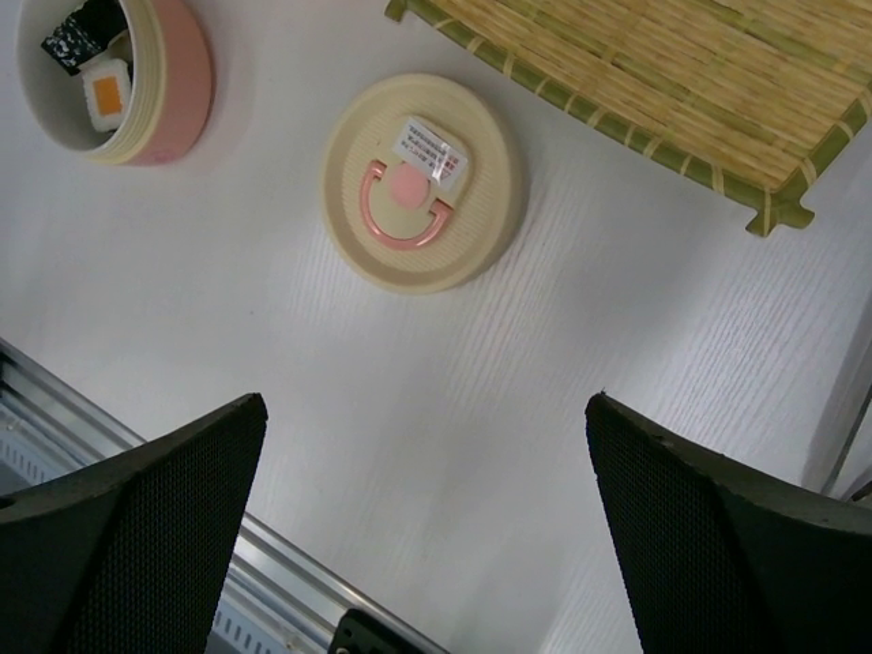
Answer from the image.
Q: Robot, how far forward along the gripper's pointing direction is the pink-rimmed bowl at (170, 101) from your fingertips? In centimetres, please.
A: 22.8 centimetres.
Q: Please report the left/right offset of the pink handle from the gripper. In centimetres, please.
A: Right 0.7 centimetres.
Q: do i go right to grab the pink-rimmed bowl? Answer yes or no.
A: No.
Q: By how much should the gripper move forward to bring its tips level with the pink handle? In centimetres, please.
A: 14.8 centimetres.
